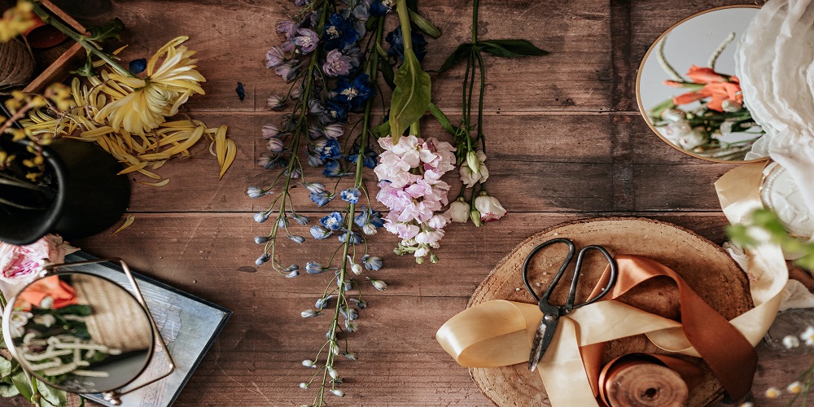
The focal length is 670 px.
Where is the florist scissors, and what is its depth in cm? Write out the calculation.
Location: (568, 306)
Edge pixels: (529, 368), (586, 246)
Size in pixels = √((586 − 529)² + (368 − 246)²) = 135 px
Actual size ≈ 14.1 cm
Depth = focal length × actual size / size in pixels = 670 × 14.1 / 135 = 70.0 cm
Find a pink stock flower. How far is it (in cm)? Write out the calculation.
Location: (414, 190)
Edge pixels: (413, 135), (417, 260)
Size in pixels = √((417 − 413)² + (260 − 135)²) = 125 px
Actual size ≈ 12.5 cm
Depth = focal length × actual size / size in pixels = 670 × 12.5 / 125 = 67.0 cm
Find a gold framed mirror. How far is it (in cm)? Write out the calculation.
Location: (699, 86)
Edge pixels: (698, 13), (702, 158)
Size in pixels = √((702 − 698)² + (158 − 13)²) = 145 px
Actual size ≈ 15.3 cm
Depth = focal length × actual size / size in pixels = 670 × 15.3 / 145 = 70.7 cm
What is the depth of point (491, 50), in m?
0.720
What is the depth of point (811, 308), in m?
0.717
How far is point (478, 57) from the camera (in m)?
0.704
